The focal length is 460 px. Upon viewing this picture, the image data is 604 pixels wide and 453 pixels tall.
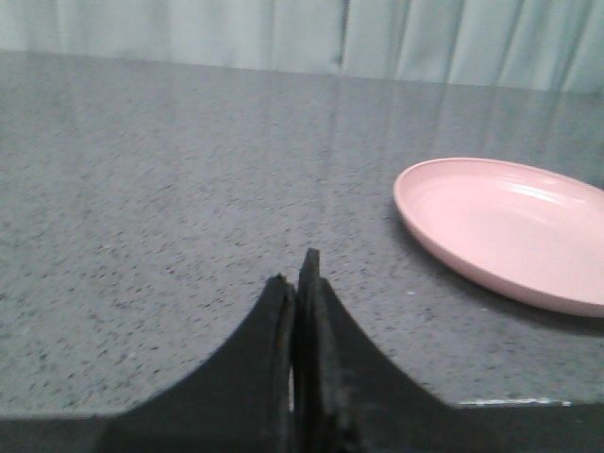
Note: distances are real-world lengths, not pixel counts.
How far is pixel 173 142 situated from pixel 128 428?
1.385ft

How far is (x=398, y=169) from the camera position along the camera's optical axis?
44.6 cm

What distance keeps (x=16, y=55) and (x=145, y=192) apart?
0.495 meters

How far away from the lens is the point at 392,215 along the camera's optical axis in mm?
363

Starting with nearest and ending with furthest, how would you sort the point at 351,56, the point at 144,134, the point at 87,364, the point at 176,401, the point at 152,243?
the point at 176,401 → the point at 87,364 → the point at 152,243 → the point at 144,134 → the point at 351,56

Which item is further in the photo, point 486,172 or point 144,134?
point 144,134

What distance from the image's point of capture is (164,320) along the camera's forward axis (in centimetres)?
24.3

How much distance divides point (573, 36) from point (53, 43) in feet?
2.808

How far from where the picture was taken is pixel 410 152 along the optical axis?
49.1cm

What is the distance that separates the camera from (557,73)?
83.7 centimetres

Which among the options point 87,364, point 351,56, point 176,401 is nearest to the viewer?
point 176,401

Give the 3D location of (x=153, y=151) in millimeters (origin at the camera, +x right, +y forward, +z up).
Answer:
(-139, 431, 50)

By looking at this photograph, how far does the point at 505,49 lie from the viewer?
0.803 metres

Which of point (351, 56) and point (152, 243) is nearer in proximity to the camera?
point (152, 243)

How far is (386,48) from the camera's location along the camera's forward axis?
2.539 ft

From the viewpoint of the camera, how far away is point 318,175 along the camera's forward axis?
41.8 cm

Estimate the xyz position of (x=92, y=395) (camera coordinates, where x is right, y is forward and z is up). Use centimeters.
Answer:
(-9.0, 20.0, -8.2)

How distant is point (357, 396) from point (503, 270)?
0.885 feet

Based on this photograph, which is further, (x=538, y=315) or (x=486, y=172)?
(x=486, y=172)

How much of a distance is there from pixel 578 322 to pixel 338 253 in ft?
0.480

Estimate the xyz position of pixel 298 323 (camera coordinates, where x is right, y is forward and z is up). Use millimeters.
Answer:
(-1, 115, -29)

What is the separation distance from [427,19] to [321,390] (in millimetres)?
791

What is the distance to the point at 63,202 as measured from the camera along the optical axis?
0.336 metres
